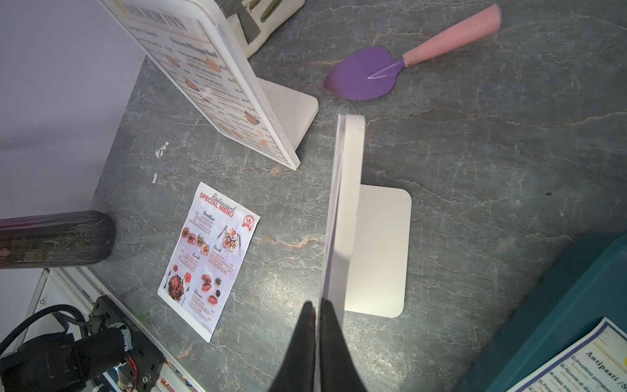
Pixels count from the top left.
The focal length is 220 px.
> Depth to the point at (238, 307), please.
The point at (238, 307) sits about 34.2 centimeters away.
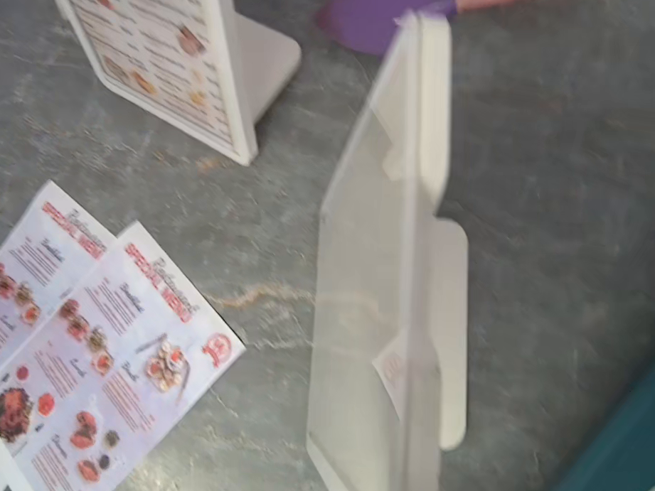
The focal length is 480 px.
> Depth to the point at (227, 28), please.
The point at (227, 28) sits about 28.4 centimeters away.
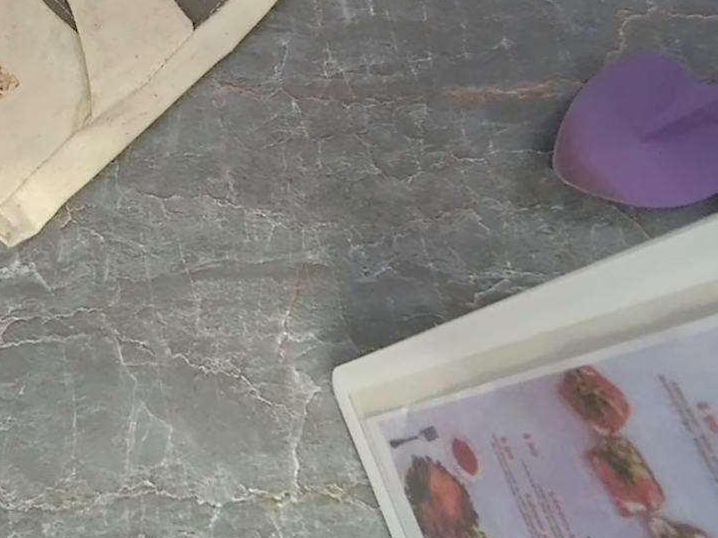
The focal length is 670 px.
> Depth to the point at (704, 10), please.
The point at (704, 10) sits about 39.7 centimeters away.
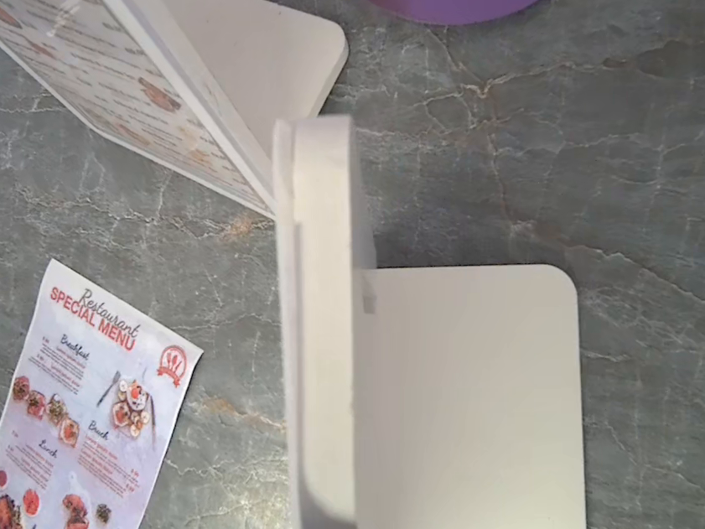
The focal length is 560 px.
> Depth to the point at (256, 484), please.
The point at (256, 484) sits about 31.2 centimeters away.
